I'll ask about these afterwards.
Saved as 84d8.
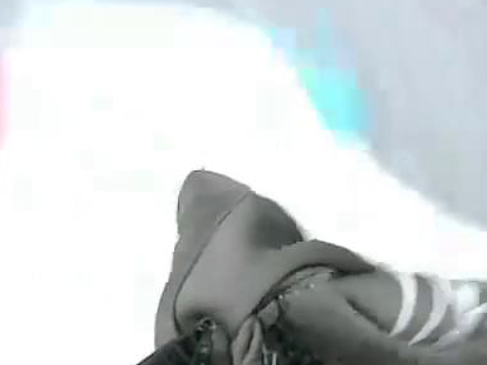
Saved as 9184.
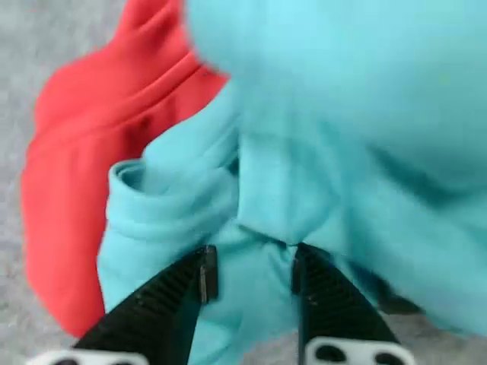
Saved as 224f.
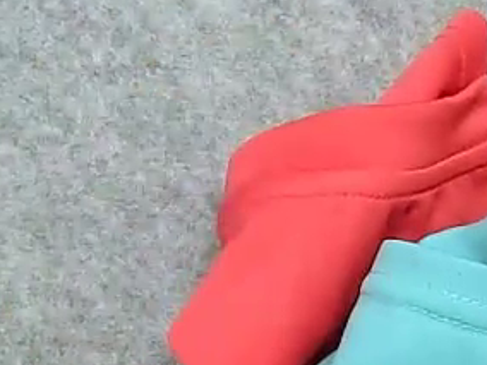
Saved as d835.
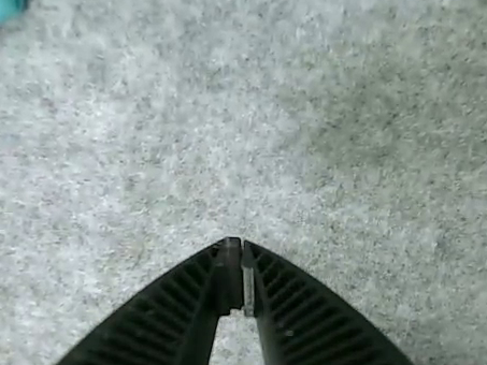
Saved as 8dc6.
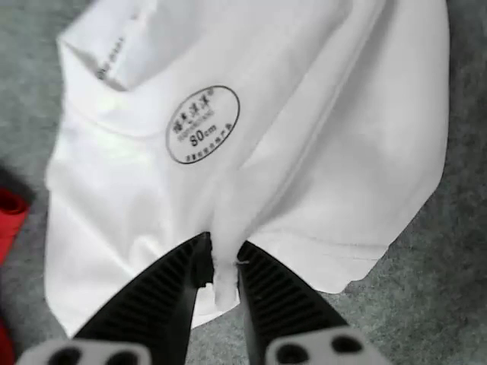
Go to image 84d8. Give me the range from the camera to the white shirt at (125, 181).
30.5cm.
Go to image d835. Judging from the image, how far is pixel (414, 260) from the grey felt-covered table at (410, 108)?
5.4cm.
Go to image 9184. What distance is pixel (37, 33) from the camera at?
16.0cm.
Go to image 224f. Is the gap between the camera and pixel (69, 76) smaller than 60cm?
Yes.
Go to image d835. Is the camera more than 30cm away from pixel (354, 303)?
No.
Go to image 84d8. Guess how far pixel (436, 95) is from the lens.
35.5cm.
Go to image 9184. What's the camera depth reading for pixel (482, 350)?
17.7cm.
